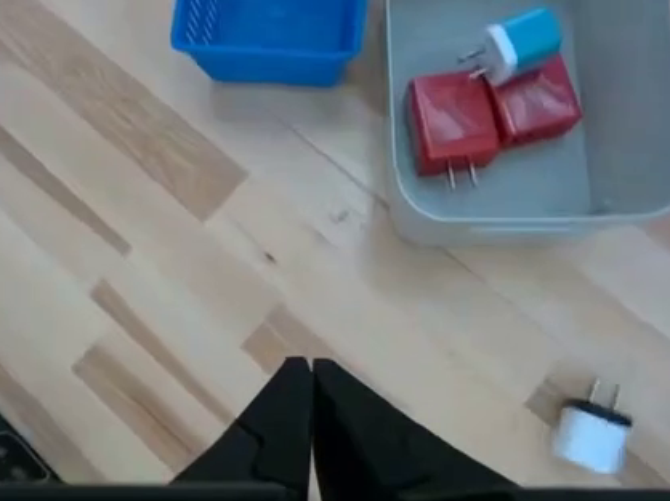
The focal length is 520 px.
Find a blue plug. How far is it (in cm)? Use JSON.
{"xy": [520, 47], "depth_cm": 28.7}
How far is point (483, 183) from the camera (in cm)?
33.5
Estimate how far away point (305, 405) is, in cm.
8.1
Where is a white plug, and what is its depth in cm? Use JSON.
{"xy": [593, 429], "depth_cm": 28.4}
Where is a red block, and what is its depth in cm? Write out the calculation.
Pixel: (537, 109)
Opposite edges: (497, 120), (573, 90)
Size in the image = √((573 - 497)² + (120 - 90)²) = 82 px
Actual size ≈ 4.8 cm
Depth = focal length × actual size / size in the image = 520 × 4.8 / 82 = 30.4 cm
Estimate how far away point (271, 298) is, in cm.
34.0
